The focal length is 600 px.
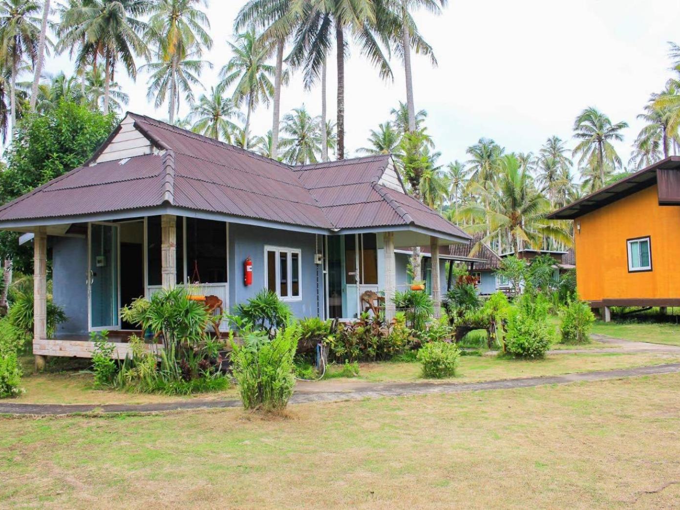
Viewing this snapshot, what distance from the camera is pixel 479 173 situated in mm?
59230

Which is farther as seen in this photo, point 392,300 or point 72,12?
point 72,12

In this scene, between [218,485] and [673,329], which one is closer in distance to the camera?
[218,485]

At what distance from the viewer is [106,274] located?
509 inches

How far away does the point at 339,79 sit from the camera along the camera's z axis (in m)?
26.7

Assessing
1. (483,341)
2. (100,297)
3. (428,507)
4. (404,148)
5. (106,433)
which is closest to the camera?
(428,507)

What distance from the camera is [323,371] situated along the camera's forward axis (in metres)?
11.2

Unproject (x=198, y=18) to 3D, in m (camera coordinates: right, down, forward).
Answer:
(-8.56, -14.27, 35.66)

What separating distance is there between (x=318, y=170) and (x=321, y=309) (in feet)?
15.1

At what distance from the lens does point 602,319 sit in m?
22.5

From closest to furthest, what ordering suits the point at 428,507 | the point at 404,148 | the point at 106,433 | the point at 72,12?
1. the point at 428,507
2. the point at 106,433
3. the point at 404,148
4. the point at 72,12

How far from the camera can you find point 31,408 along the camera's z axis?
8.56 meters

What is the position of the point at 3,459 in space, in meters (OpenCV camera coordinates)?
(-3.38, 2.05, 5.88)

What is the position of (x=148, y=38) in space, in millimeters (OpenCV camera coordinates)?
(-11049, -12453, 34001)

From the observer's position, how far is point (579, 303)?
1633cm

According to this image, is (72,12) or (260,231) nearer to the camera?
(260,231)

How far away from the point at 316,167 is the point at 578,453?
12991 mm

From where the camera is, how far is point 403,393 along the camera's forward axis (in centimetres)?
922

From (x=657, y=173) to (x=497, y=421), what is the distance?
1395 centimetres

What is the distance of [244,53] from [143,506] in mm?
39561

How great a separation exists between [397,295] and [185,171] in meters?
5.51

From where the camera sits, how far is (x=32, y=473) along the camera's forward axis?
5.39m

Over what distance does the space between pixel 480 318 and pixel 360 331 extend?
4.20m
